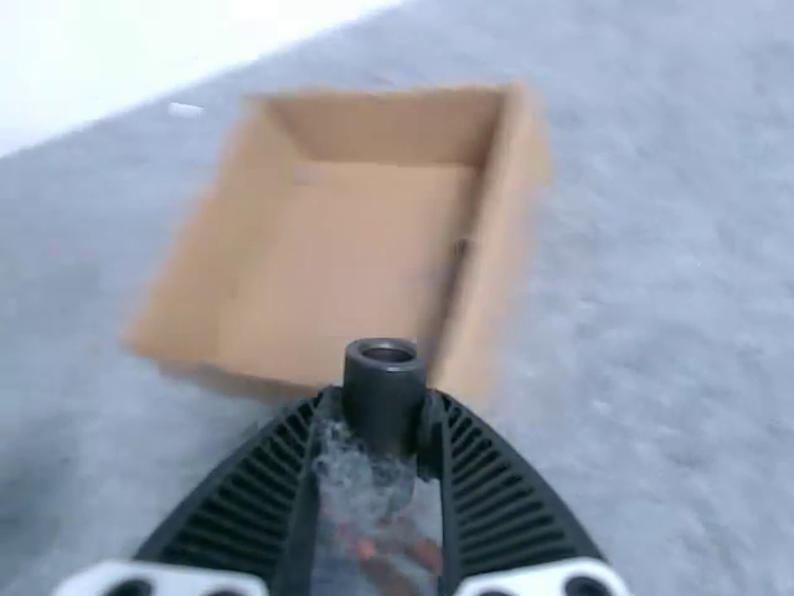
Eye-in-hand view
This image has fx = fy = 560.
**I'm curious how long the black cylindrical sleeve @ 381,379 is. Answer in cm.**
2.6 cm end to end.

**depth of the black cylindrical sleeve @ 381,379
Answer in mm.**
About 109 mm from the camera.

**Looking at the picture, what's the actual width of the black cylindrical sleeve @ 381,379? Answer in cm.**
Somewhere near 1.7 cm.

